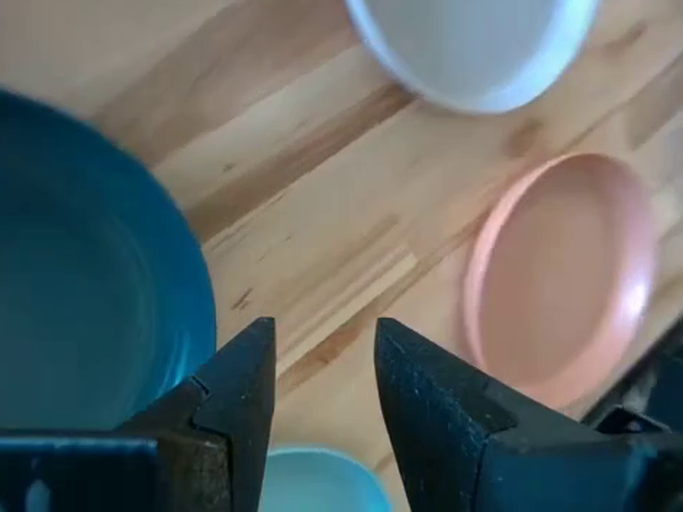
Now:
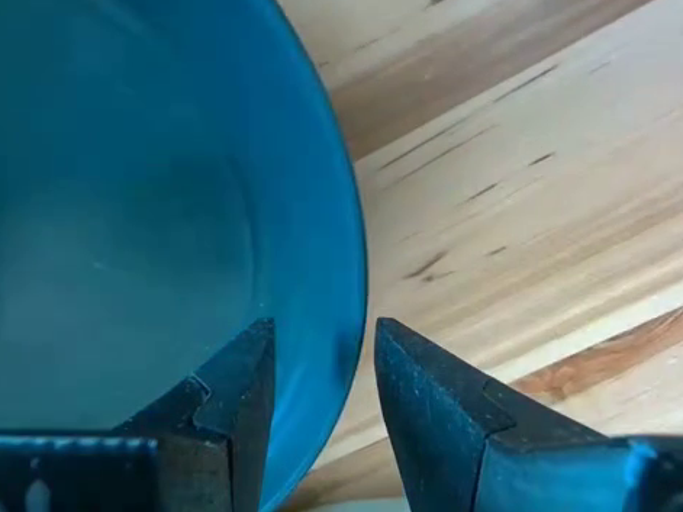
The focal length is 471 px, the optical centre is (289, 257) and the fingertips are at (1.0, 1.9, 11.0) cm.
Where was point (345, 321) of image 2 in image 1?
[205, 332]
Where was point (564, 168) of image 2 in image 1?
[302, 238]
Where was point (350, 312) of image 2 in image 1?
[206, 327]
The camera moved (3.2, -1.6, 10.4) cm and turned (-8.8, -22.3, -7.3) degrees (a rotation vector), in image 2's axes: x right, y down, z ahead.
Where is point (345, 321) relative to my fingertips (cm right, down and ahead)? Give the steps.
Match in image 1: (205, 332)
Lens distortion: small
Corrected for the turn = (205, 332) rotated by (8.8, 22.3, 7.3) degrees = (386, 259)
Shift in y = 259 - 321 = -62 px
Pixels from centre = 259 - 257 = 2 px
Depth = (focal length * move down - pixels from centre * move ahead) / shift = (471 * (-1.6) - 2 * 10.4) / (-62) = (-753.6 - 20.8) / (-62) = -774.4 / (-62) = 12.5 cm
Right of the camera = (x - centre x) * depth / focal length = (345 - 289) * 12.5 / 471 = 1.5 cm
Down from the camera = (y - centre y) * depth / focal length = (321 - 257) * 12.5 / 471 = 1.7 cm
From the fingertips = (right, down, depth) - fingertips = (1.5, 1.7, 12.5) - (1.0, 1.9, 11.0) = (0.5, -0.2, 1.5) cm
Between the fingers? no
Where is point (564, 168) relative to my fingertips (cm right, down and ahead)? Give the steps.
Match in image 1: (302, 238)
Lens distortion: small
Corrected for the turn = (302, 238) rotated by (8.8, 22.3, 7.3) degrees = (507, 173)
Shift in x = 507 - 564 = -57 px
Pixels from centre = 507 - 289 = 218 px
Depth = (focal length * move right - pixels from centre * move ahead) / shift = (471 * 3.2 - 218 * 10.4) / (-57) = (1507.2 - 2267.2) / (-57) = -760 / (-57) = 13.3 cm
Right of the camera = (x - centre x) * depth / focal length = (564 - 289) * 13.3 / 471 = 7.8 cm
Down from the camera = (y - centre y) * depth / focal length = (168 - 257) * 13.3 / 471 = -2.5 cm
From the fingertips = (right, down, depth) - fingertips = (7.8, -2.5, 13.3) - (1.0, 1.9, 11.0) = (6.8, -4.4, 2.3) cm
Between the fingers? no
